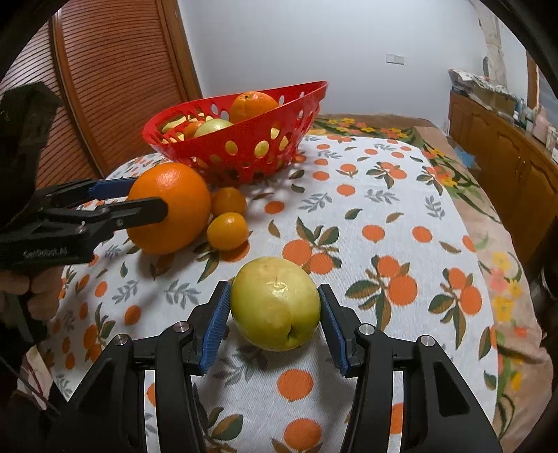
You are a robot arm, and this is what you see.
(1) how far away is the cloth at (384, 209) from point (146, 389)
Give it in millimetres. Return JSON.
Solution: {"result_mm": 259}
(2) Give me the depth of point (413, 220). Give it in millimetres. Return JSON.
Solution: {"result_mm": 176}
(3) farther from camera: point (146, 389) than the cloth at (384, 209)? Return JSON.
Solution: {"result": false}
(4) Tell me: point (296, 393) or point (398, 97), which is nearer the camera? Return JSON.
Solution: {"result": "point (296, 393)"}
(5) Estimate the camera's range to point (404, 206). Give it in millimetres. Return JSON.
Solution: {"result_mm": 191}
(6) Is point (432, 204) further back in the scene than the pear at (276, 303)? Return JSON.
Solution: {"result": true}
